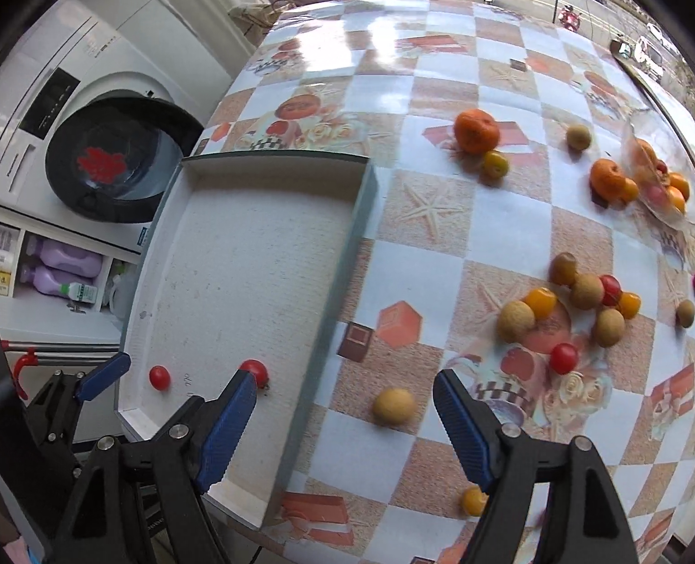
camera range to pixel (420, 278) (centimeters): 19.0
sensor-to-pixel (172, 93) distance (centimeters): 66.6
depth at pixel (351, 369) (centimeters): 18.9
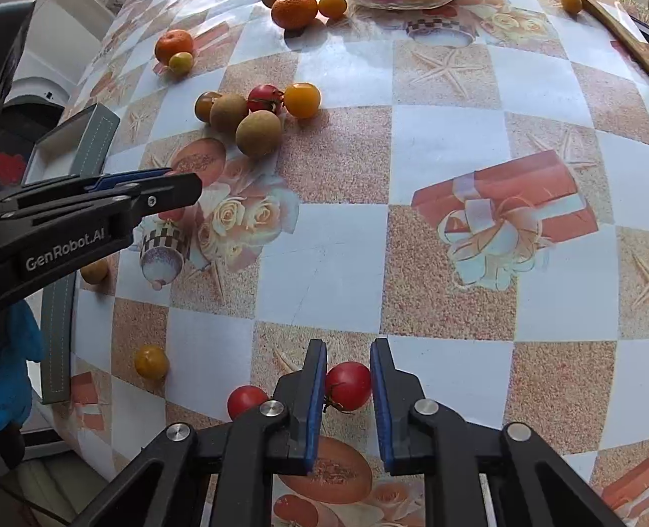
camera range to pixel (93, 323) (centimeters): 20.5
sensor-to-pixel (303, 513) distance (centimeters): 13.0
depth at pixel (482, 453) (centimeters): 5.7
